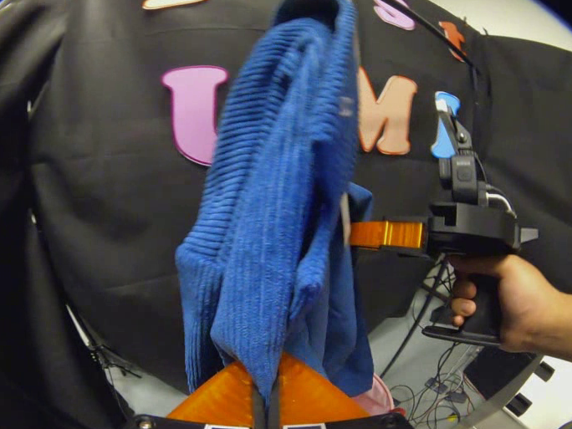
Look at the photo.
Estimate the distance between the camera and the spot at (98, 140).
A: 11 in B: 18 in C: 7 in
Answer: B
Say the depth of the blue garment near (273, 206).
A: 7 in B: 3 in C: 4 in D: 2 in
Answer: C
Range to the spot at (261, 73)? No need to be exact.
Answer: 5 in
Depth-wise, which is further back, the spot at (271, 106) or the spot at (207, 41)?
A: the spot at (271, 106) B: the spot at (207, 41)
Answer: B
Is the spot at (94, 303) nearer the camera than the spot at (75, 109) is?
A: Yes B: No
Answer: B
Depth estimate for the spot at (227, 228), please.
A: 8 in B: 5 in
Answer: B
